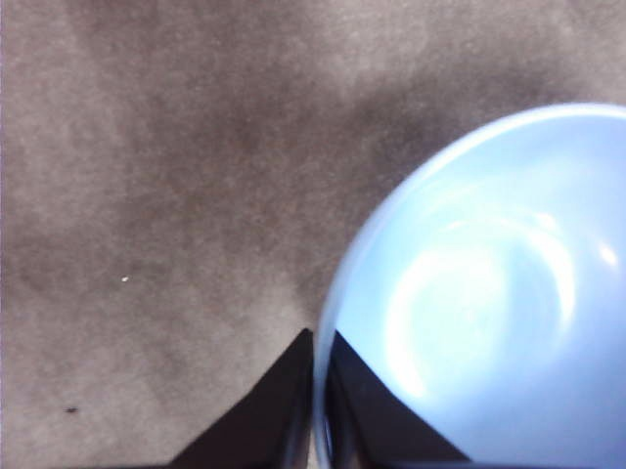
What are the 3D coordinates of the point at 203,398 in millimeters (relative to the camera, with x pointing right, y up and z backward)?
(-40, -56, -153)

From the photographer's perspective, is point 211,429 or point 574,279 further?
point 574,279

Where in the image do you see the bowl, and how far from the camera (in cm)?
(489, 293), 15.7 cm

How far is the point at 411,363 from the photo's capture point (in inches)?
6.02

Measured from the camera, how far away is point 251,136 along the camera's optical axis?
0.494 feet

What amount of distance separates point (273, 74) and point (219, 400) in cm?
11.3

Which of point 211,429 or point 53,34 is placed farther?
point 53,34

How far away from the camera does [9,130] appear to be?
139 mm

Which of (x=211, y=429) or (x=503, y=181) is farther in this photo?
(x=503, y=181)

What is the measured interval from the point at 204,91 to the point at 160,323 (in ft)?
0.260

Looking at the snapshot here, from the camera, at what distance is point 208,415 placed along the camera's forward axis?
0.154m

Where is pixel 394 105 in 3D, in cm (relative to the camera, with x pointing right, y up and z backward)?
(2.6, 4.6, -15.7)

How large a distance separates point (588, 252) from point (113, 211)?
0.518 ft

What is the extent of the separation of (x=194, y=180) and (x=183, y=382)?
0.226 ft

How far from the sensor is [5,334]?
0.143m

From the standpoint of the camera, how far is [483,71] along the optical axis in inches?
6.35

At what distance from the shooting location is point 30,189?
0.141 meters

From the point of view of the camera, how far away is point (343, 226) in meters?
0.157
